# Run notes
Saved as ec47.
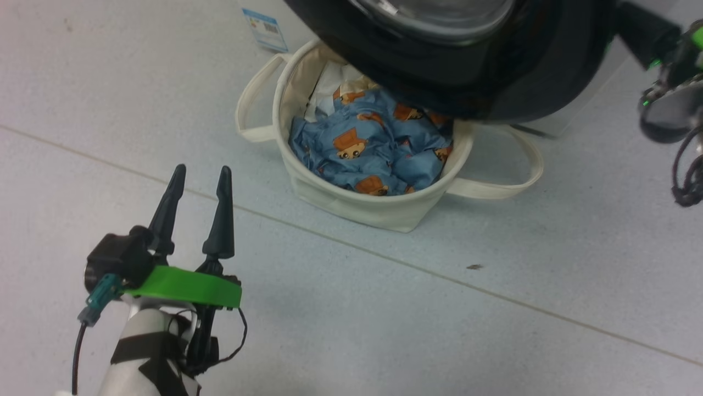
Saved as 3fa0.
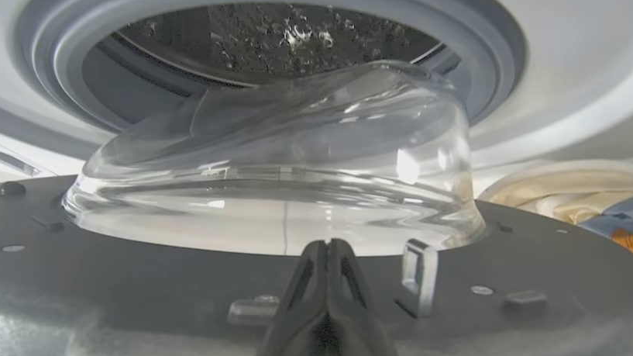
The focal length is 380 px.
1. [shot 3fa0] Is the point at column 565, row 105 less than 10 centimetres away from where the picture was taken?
no
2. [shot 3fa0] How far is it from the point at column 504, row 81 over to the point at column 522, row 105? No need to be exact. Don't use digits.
four centimetres
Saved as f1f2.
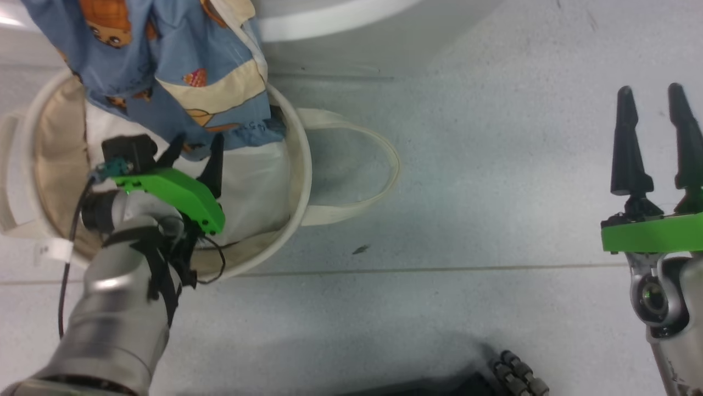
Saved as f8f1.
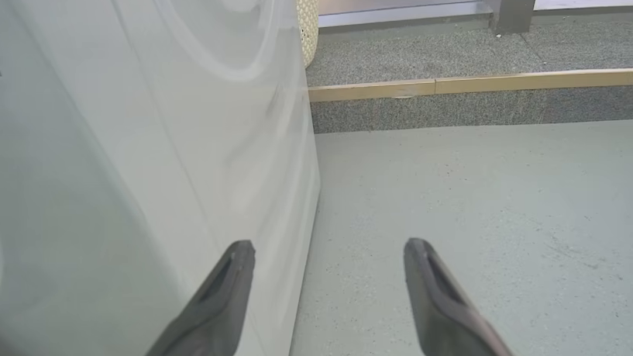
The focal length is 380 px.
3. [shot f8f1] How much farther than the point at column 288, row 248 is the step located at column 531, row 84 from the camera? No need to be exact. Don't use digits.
thirty centimetres
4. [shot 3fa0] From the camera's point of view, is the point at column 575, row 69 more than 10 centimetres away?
yes
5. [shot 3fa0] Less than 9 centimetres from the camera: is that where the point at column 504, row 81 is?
no
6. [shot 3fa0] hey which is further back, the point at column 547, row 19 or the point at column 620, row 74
the point at column 620, row 74
